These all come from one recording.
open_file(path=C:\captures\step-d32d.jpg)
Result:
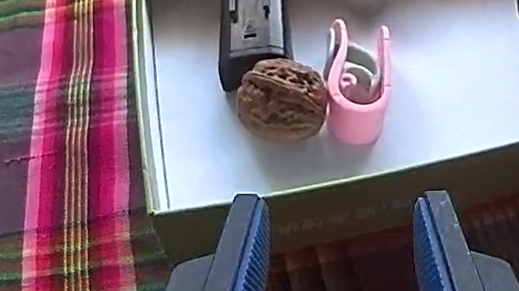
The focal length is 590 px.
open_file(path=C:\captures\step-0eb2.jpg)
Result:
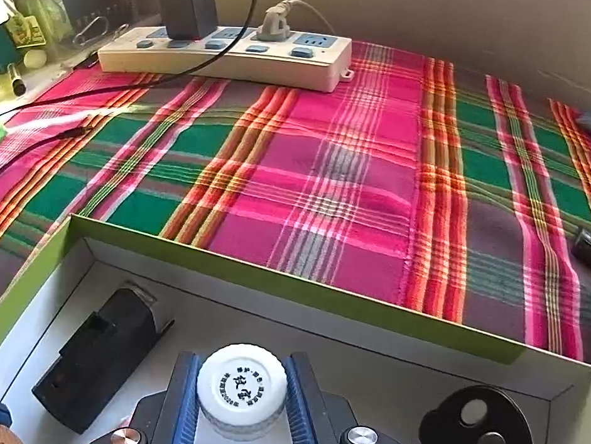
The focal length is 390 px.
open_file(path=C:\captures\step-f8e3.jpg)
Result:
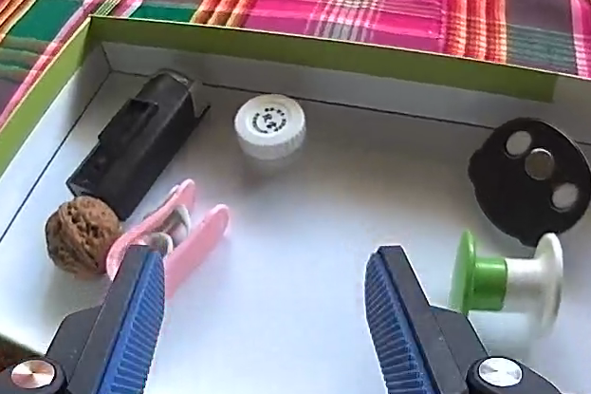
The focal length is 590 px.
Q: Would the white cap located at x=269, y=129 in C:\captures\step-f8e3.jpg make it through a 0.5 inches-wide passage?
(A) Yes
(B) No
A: (B) No
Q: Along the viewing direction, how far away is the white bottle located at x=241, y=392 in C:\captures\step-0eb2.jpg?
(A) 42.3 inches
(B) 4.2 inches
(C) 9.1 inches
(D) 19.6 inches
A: (B) 4.2 inches
